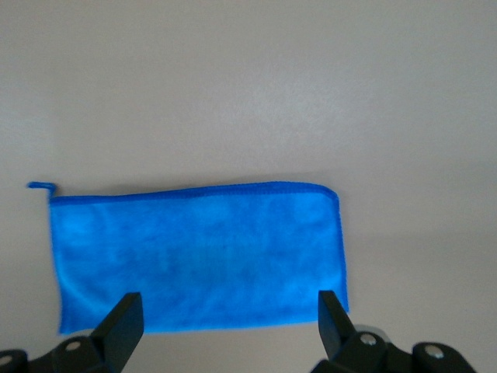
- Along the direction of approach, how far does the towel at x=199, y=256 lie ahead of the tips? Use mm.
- I'd say 146 millimeters.
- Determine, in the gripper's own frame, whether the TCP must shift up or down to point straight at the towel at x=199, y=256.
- It's down.
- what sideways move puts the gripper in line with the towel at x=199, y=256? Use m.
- From here, 0.041 meters left.
